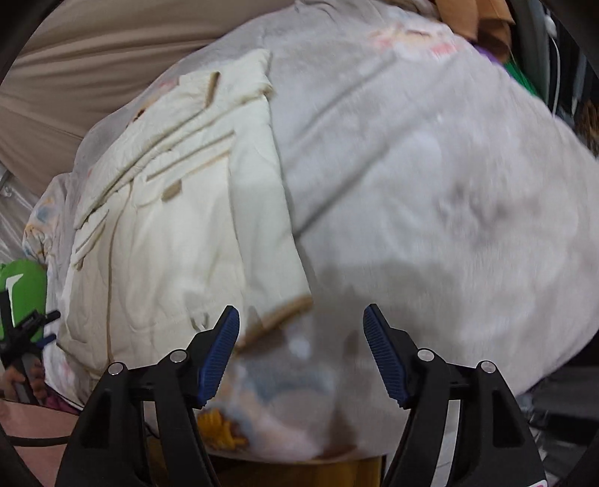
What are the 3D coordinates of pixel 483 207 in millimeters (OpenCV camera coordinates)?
(151, -36, 146)

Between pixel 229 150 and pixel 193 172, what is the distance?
5.3cm

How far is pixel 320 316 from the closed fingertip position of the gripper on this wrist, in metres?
0.035

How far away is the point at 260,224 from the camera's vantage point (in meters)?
0.183

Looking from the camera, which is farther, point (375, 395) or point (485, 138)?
point (485, 138)

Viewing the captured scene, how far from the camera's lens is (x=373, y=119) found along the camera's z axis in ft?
0.680

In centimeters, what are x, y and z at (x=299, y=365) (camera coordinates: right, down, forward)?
(-0.1, 8.1, 15.2)

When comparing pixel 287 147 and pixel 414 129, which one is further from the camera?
pixel 287 147

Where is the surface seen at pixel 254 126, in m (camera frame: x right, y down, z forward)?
(-0.053, -0.145, 0.238)

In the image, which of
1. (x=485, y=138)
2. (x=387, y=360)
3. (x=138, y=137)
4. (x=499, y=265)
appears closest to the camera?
(x=387, y=360)

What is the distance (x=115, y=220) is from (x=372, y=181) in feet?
1.235

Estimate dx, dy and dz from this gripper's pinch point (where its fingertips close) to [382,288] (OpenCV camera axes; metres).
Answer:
(0.055, -0.011, 0.025)

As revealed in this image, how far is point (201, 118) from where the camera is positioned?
0.268m

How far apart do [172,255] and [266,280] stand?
0.395 feet

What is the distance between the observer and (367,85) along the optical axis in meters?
0.229

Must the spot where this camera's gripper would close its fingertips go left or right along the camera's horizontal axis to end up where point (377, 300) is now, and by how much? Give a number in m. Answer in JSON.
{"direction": "right", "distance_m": 0.052}

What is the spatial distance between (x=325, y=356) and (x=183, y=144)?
1.048 feet

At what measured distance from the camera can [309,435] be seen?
132 millimetres

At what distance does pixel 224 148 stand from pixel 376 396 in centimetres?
28.1

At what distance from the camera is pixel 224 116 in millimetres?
267

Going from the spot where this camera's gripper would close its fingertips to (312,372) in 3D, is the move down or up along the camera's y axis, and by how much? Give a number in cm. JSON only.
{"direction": "down", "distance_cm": 4.8}

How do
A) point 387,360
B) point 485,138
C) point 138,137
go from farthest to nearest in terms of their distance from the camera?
point 138,137 > point 485,138 > point 387,360

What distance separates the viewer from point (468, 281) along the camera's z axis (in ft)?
0.442

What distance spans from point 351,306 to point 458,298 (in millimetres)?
79

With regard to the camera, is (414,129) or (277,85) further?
(277,85)

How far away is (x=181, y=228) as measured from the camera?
0.726 feet

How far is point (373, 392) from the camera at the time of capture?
13.0 centimetres
